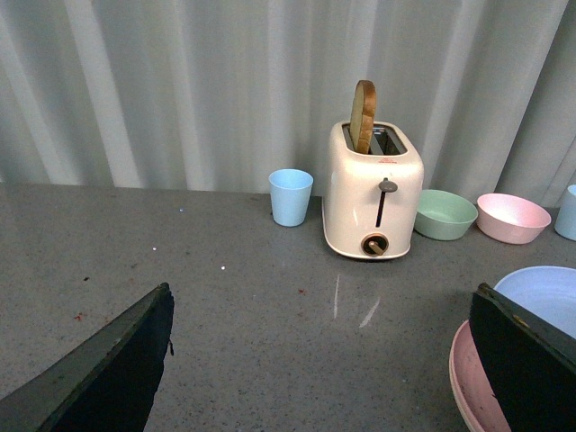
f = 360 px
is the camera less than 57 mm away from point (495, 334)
no
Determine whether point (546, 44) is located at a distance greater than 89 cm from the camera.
no
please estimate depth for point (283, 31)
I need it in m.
0.587 m
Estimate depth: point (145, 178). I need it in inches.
29.7 in
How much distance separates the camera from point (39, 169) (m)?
0.771 m
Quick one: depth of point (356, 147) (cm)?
53.5 cm
